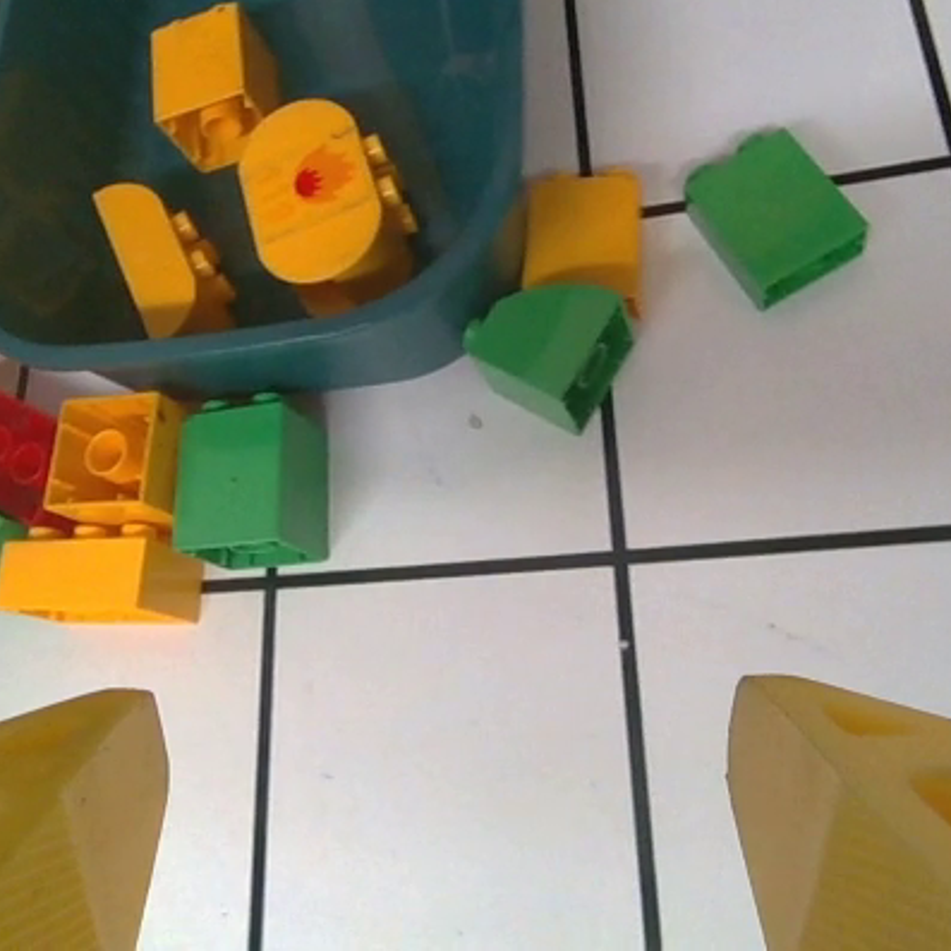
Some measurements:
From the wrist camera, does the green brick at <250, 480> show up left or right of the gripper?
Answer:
left
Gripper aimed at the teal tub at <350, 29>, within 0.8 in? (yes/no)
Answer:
no
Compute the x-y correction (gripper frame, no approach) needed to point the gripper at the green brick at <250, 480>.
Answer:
1.9 in left; 2.4 in down
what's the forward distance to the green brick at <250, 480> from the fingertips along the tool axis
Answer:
5.7 in
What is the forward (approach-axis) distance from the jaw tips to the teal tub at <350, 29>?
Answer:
11.2 in
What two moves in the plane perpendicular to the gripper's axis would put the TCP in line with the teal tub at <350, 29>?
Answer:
1.1 in left; 1.4 in up
